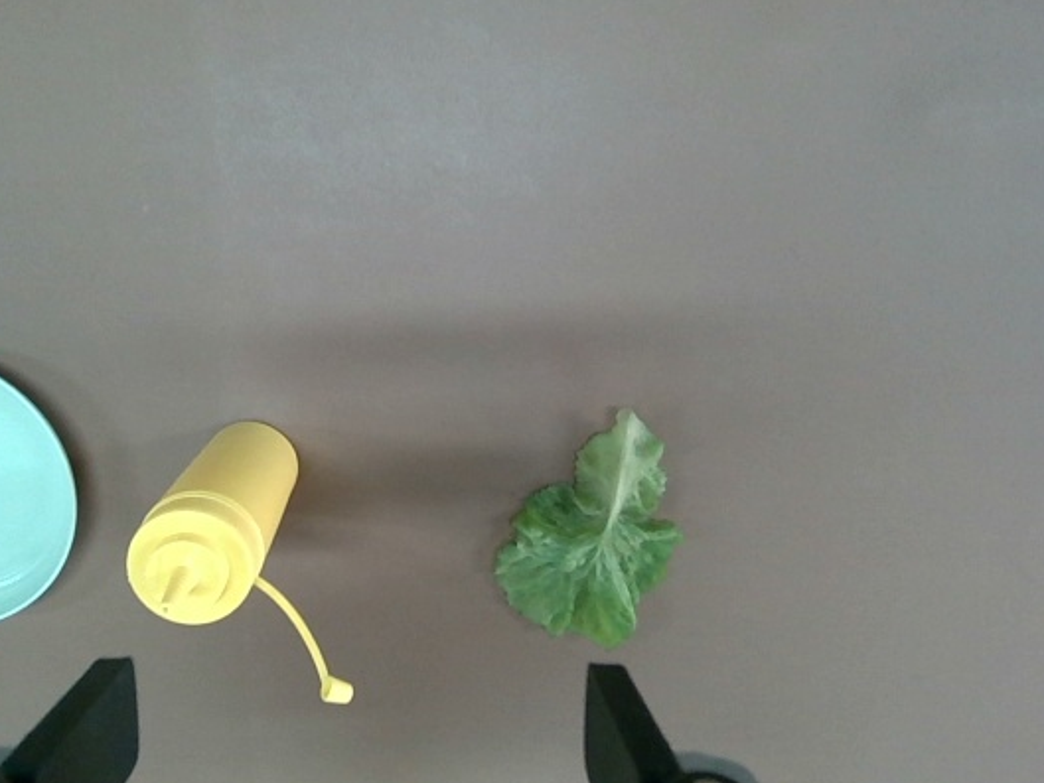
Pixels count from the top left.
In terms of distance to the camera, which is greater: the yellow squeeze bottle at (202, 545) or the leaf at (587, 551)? the leaf
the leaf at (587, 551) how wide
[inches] approx. 4.2 inches
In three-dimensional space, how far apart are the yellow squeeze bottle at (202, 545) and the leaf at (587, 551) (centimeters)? approx. 27.5 centimeters
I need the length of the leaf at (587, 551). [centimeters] approx. 15.7 centimeters
